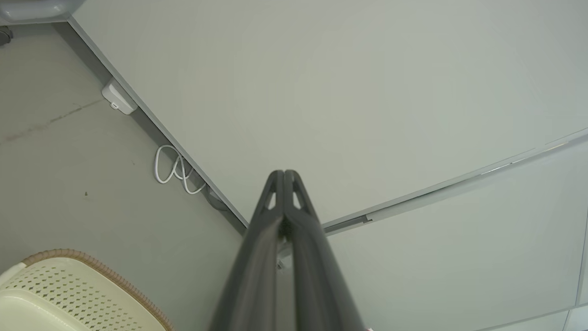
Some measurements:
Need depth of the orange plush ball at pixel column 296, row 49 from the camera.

No orange plush ball in view, so I can't say.

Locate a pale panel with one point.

column 371, row 88

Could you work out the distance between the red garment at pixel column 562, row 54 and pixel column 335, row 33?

I can't spot any red garment.

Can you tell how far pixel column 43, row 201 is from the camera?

It's 440 mm away.

